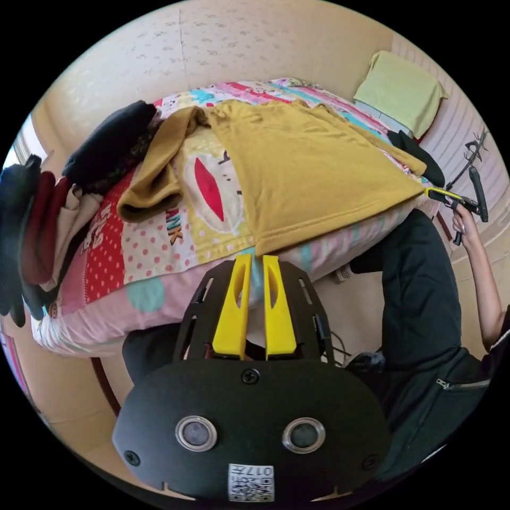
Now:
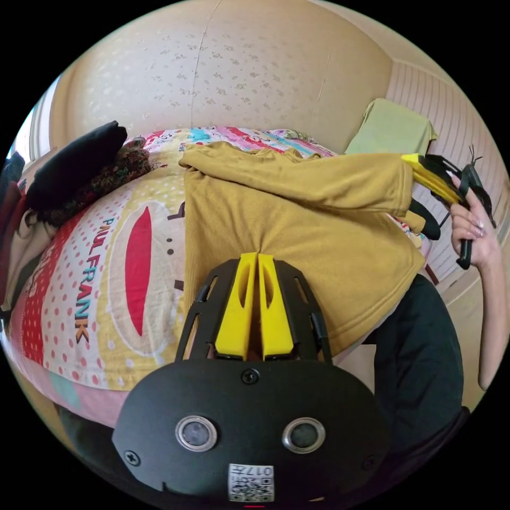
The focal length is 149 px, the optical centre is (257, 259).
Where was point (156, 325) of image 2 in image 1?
[233, 216]
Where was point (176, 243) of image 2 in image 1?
[231, 175]
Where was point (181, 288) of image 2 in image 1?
[244, 197]
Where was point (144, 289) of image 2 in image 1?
[220, 200]
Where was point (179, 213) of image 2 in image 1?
[225, 159]
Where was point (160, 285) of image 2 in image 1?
[230, 196]
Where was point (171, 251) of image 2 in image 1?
[230, 180]
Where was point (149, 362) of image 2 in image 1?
[231, 236]
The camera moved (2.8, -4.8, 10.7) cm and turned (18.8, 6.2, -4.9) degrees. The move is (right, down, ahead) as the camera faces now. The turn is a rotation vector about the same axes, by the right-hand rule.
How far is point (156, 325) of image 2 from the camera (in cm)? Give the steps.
Match in image 1: (233, 216)
Lens distortion: too large to triangulate
Depth by eye ~ 9.5 cm
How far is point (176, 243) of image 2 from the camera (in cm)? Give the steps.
Match in image 1: (231, 175)
Lens distortion: too large to triangulate
Depth by eye ~ 15.2 cm
